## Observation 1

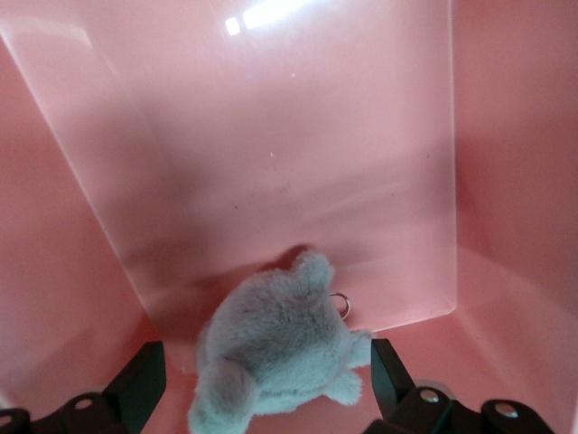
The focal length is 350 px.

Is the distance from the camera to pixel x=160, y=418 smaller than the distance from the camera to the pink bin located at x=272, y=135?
No
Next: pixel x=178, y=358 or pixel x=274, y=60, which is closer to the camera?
pixel x=274, y=60
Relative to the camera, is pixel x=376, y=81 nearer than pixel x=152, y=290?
Yes
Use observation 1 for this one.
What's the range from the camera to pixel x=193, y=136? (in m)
0.190
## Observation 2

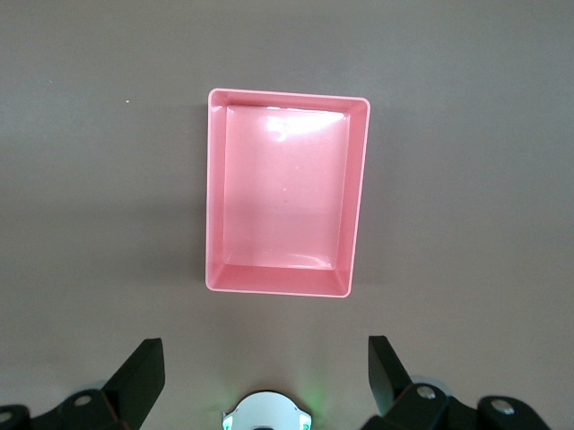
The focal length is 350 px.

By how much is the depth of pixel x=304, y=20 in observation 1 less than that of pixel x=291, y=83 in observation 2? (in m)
0.427
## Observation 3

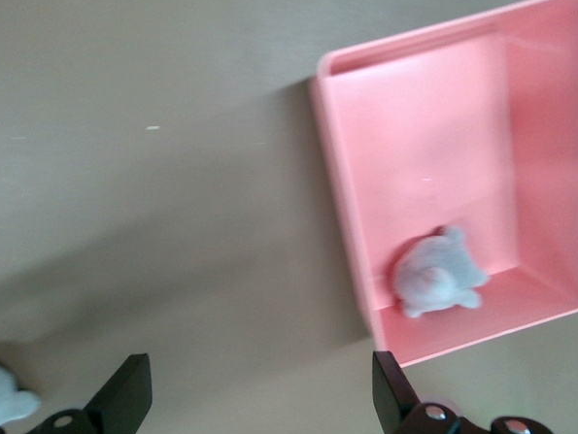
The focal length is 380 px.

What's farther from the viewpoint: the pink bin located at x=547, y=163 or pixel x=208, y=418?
pixel x=208, y=418
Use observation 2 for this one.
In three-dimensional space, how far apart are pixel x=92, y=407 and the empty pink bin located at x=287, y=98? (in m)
0.501
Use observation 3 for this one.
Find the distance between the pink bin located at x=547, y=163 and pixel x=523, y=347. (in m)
0.285
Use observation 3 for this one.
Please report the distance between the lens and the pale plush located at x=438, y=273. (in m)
0.402
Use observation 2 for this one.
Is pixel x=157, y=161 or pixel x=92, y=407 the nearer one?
pixel x=92, y=407
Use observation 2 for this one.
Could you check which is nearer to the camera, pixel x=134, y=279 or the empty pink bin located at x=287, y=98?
empty pink bin located at x=287, y=98
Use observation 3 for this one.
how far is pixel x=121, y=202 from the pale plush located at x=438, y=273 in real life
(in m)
0.349
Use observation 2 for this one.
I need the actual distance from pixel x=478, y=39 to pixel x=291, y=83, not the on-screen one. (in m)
0.324
